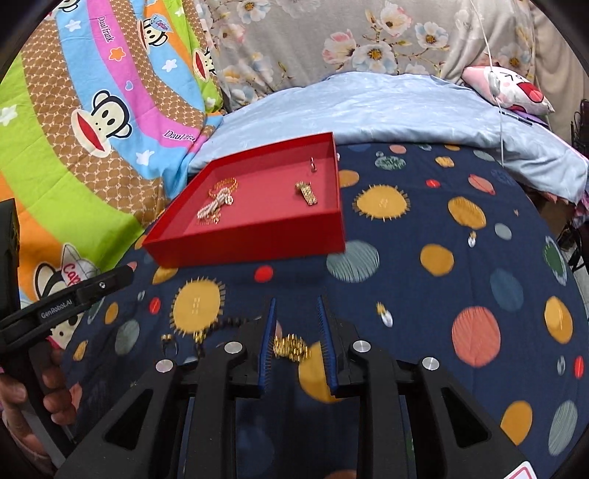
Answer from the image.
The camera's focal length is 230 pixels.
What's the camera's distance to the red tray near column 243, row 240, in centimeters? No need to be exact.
It's roughly 21 cm from the lens.
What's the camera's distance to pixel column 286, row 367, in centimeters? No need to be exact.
It's roughly 15 cm from the lens.
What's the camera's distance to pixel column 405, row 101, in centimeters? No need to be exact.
It's roughly 54 cm from the lens.
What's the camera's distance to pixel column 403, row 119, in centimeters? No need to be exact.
It's roughly 39 cm from the lens.
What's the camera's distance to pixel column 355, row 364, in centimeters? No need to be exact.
It's roughly 7 cm from the lens.
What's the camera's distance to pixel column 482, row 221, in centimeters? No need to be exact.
It's roughly 19 cm from the lens.
